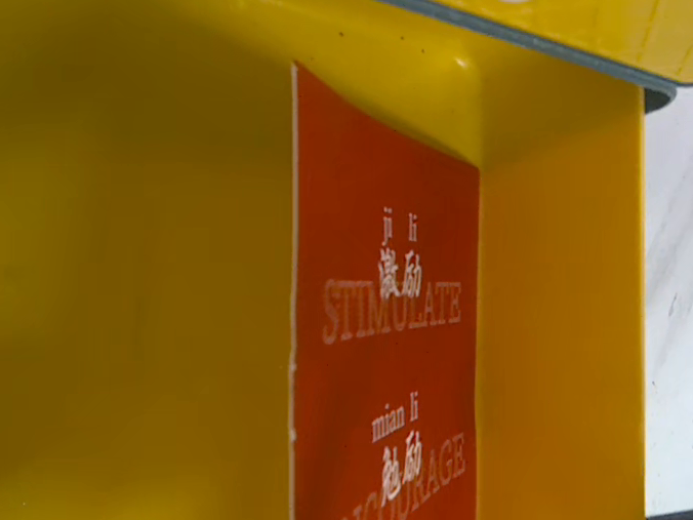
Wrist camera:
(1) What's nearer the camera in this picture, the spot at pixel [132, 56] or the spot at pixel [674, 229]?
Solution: spot at pixel [132, 56]
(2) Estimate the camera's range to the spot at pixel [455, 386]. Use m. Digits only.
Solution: 0.182
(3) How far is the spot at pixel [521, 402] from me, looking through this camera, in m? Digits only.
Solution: 0.177
